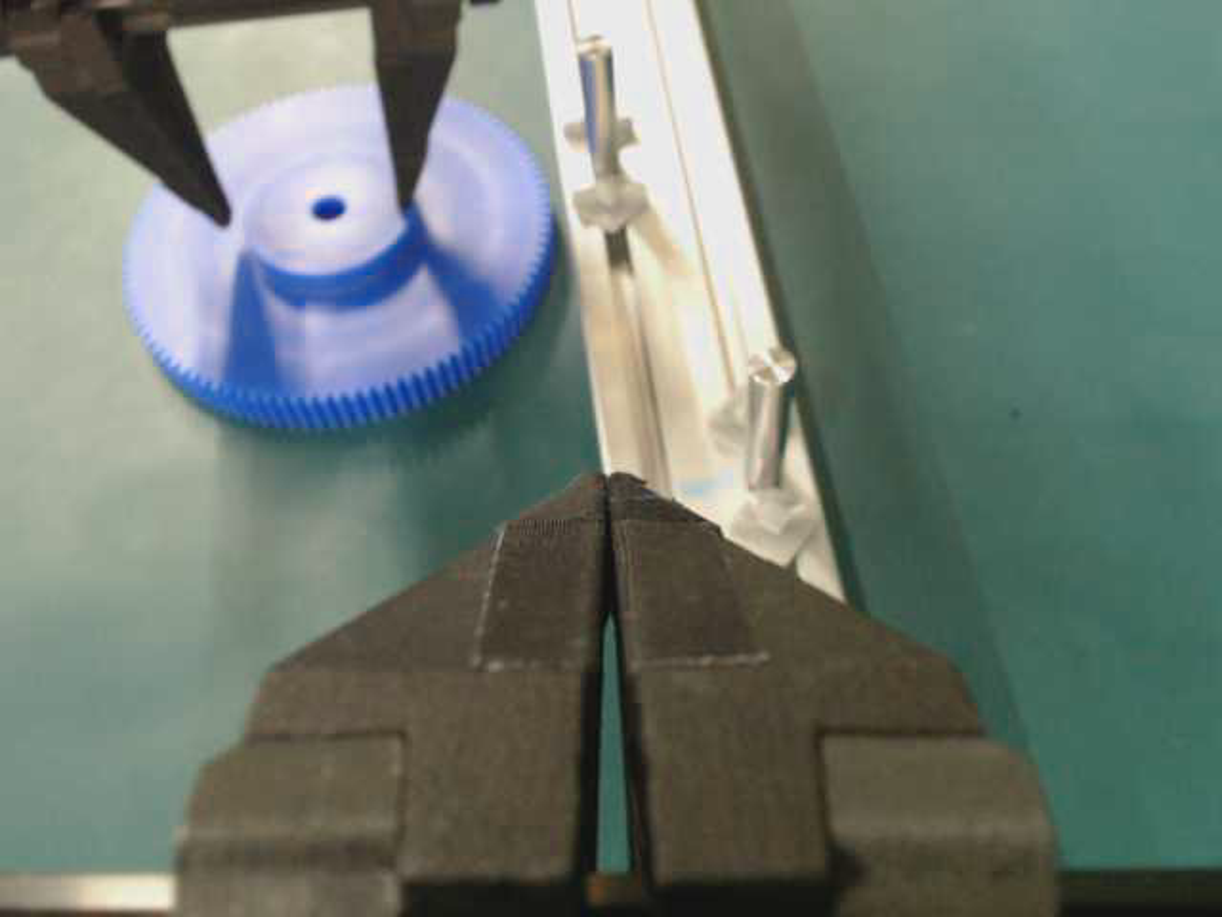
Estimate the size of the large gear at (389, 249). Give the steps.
Physical size ≈ 14.2 cm
Edge pixels: (127, 291), (553, 224)
Size in pixels = √((553 − 127)² + (291 − 224)²) = 431 px
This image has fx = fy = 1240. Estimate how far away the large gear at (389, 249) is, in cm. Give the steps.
Depth = focal length × physical size / size in pixels = 1240 × 14.2 / 431 = 40.9 cm
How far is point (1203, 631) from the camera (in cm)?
33.5
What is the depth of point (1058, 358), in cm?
38.5
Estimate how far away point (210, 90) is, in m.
0.485
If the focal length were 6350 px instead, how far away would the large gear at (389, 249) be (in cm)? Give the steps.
Depth = focal length × physical size / size in pixels = 6350 × 14.2 / 431 = 209.2 cm
